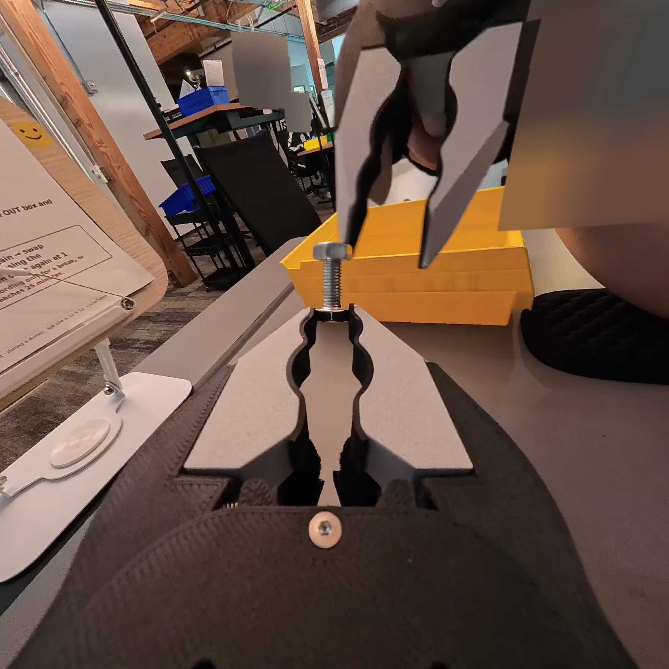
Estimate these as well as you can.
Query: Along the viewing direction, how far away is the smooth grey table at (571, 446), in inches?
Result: The depth is 8.3 in.
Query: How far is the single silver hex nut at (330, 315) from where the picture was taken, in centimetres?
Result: About 13.2 cm.
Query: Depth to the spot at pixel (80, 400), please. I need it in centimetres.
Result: It's about 173.1 cm away.
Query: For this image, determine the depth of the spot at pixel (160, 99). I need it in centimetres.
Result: Its depth is about 447.6 cm.
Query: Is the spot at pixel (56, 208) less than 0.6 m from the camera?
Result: Yes.
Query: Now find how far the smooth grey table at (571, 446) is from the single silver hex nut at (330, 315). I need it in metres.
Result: Somewhere around 0.217 m.
